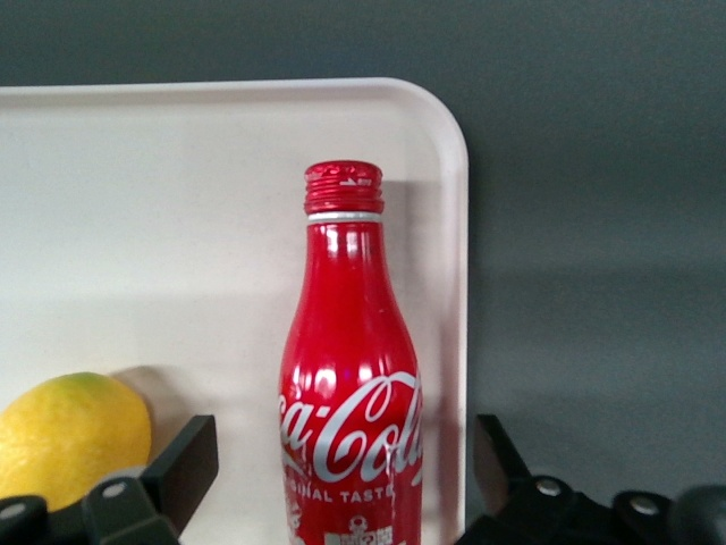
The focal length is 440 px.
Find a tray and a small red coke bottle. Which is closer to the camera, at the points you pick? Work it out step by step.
Tray: at (171, 226), depth ≈ 19.3 cm
Small red coke bottle: at (348, 386), depth ≈ 13.9 cm
Comparison: 13.9 < 19.3
Closer: small red coke bottle
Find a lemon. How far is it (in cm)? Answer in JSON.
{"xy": [72, 436], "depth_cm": 15.8}
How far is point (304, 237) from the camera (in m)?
0.190
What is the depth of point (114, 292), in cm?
19.5
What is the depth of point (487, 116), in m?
0.186
